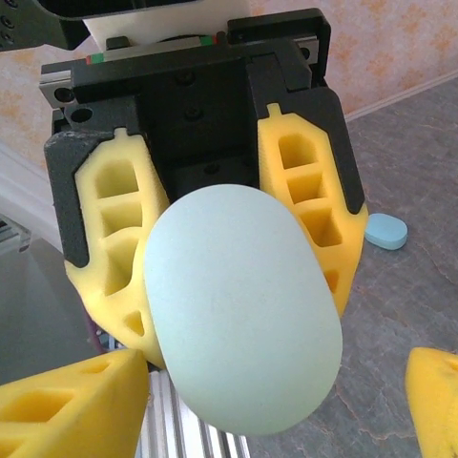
**What forward advance puts the fingertips level with the pale blue oval case at (385,230), in mm? Leave out the unit.**
366

**Which way is the pale blue oval case at (385,230) from the fingertips, left or right, and how far, in mm? Leave out the unit. Use signs: + is right.**
142

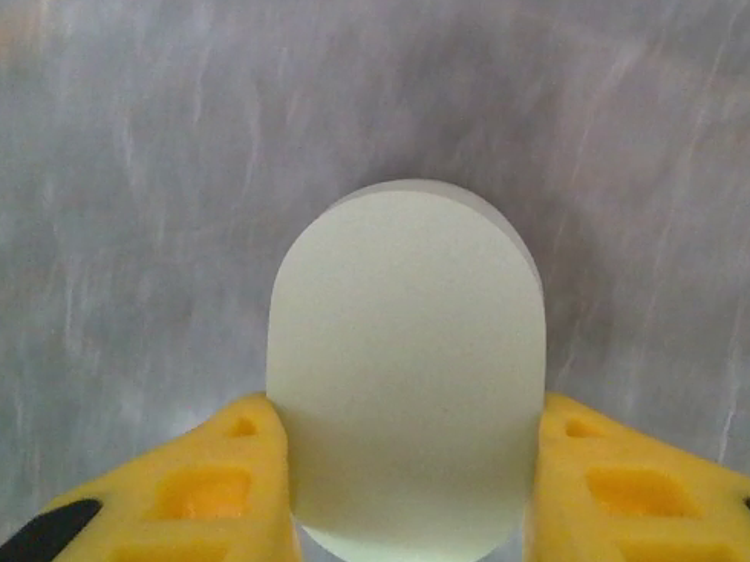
**Which way is the charging case at (404,336) from the fingertips, left or right, and how far, in mm? Leave out the unit. Count right as positive.**
-2

